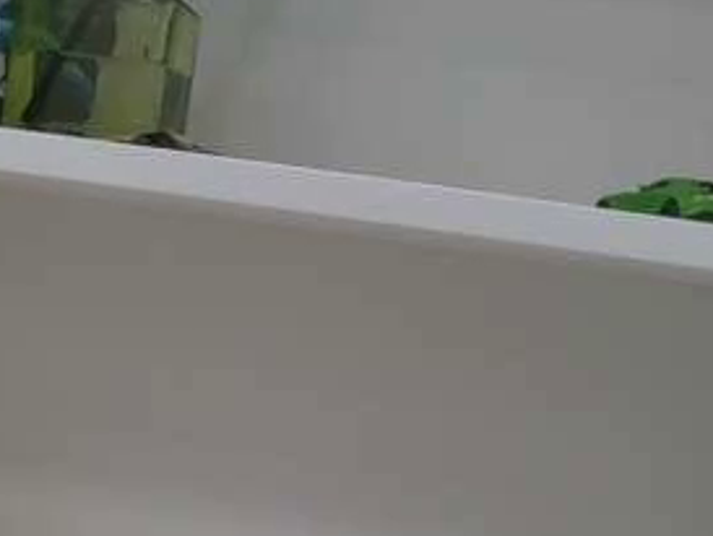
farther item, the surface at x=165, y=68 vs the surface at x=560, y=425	The surface at x=560, y=425
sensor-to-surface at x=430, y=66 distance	26 inches
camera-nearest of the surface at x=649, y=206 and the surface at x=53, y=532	The surface at x=649, y=206
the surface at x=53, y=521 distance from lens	26 inches
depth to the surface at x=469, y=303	26 inches
